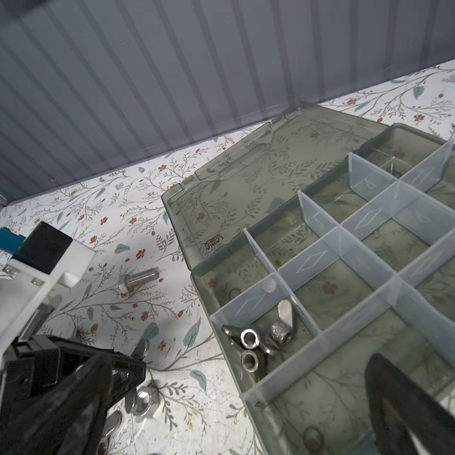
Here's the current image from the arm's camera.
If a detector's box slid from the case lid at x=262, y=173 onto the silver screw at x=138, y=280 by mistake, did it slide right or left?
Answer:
Left.
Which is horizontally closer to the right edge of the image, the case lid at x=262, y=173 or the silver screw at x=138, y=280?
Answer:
The case lid.
